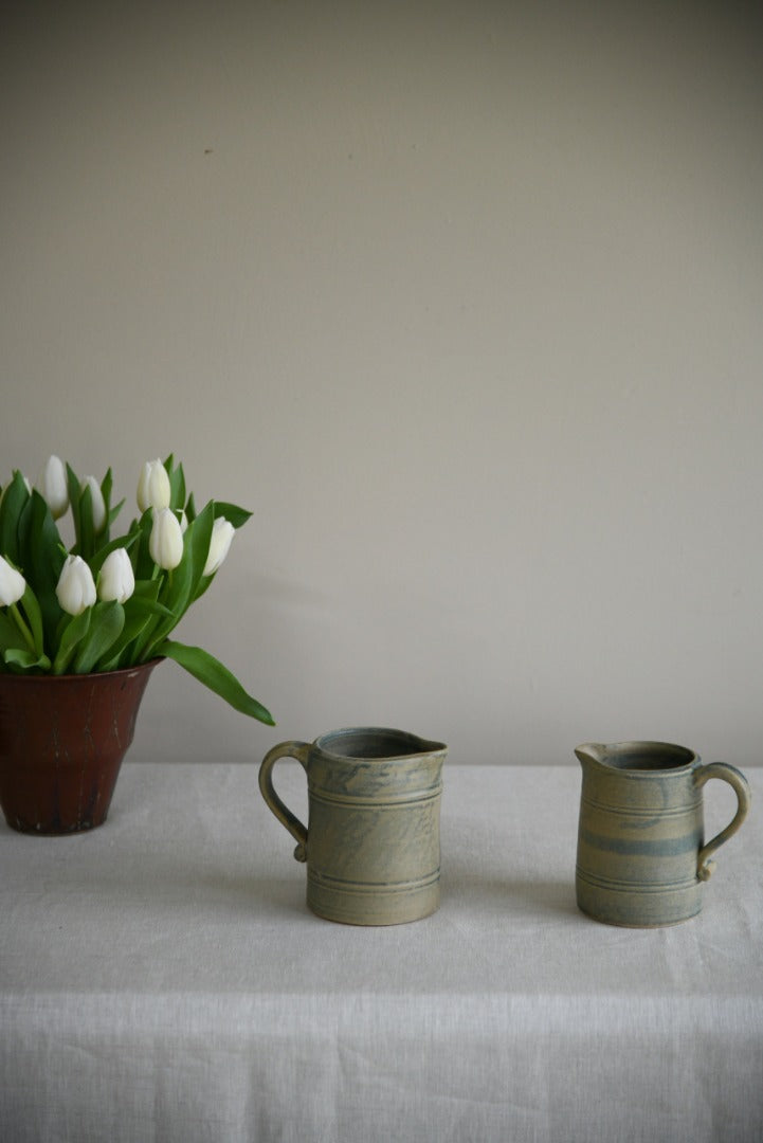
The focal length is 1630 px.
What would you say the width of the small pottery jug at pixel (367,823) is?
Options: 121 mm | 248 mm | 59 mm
121 mm
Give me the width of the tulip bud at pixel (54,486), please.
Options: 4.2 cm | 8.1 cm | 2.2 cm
2.2 cm
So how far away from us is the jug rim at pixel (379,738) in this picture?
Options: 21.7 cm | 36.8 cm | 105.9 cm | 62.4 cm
105.9 cm
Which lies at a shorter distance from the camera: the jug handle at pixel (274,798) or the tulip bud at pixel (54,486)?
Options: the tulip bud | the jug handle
the jug handle
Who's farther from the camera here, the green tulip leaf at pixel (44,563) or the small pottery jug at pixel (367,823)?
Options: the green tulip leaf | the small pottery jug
the green tulip leaf
